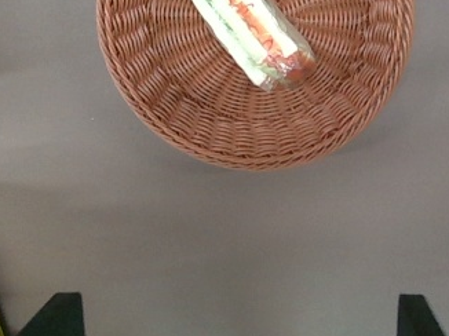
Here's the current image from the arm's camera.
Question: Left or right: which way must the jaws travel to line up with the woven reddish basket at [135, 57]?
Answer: To grasp the woven reddish basket at [135, 57], the jaws have to slide left.

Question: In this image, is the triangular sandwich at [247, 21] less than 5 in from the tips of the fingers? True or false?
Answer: false

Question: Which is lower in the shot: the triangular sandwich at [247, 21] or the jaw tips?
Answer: In the shot, the jaw tips appear lower than the triangular sandwich at [247, 21].

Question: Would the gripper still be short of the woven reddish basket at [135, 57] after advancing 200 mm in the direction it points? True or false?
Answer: true

